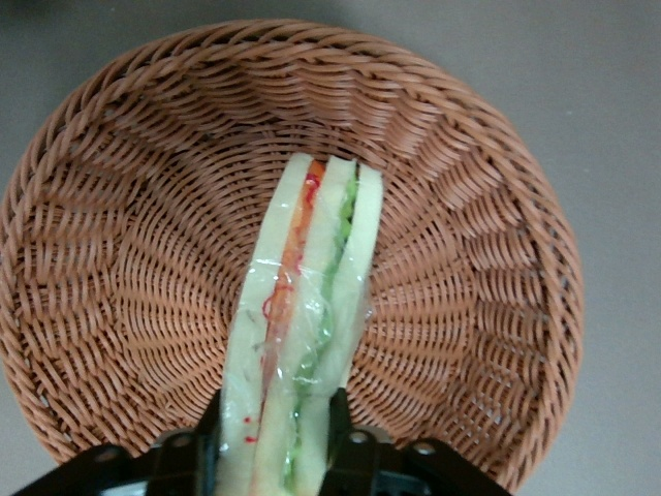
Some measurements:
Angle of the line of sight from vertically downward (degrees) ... 11 degrees
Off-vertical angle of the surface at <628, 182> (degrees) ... 90 degrees
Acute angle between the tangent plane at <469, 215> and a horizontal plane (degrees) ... 58 degrees
